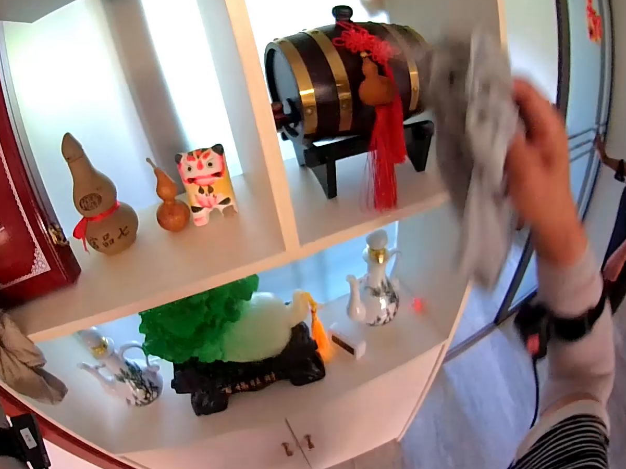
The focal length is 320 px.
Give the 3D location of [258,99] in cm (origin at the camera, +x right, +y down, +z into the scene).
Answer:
(-4.3, -11.3, 24.8)

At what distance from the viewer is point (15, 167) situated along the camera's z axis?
0.835ft

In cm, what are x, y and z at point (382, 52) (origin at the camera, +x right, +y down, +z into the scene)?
(8.4, -20.1, 31.3)

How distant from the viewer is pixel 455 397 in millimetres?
1381

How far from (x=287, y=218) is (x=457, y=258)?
173 mm

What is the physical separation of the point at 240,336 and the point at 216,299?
8.2 centimetres

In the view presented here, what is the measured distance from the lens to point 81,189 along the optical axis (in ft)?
1.060

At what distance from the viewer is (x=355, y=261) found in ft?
2.586

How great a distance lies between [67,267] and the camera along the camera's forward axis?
13.05 inches

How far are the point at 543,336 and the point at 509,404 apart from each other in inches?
57.78

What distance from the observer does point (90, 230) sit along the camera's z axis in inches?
13.70

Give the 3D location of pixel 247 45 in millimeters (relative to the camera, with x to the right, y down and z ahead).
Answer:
(-47, -152, 221)

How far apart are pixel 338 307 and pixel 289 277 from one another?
0.177 m

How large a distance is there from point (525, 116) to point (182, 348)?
0.526m

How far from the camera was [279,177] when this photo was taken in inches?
11.77

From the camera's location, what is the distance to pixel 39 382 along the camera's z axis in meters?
0.267

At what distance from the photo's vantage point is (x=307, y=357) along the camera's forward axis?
0.607 metres
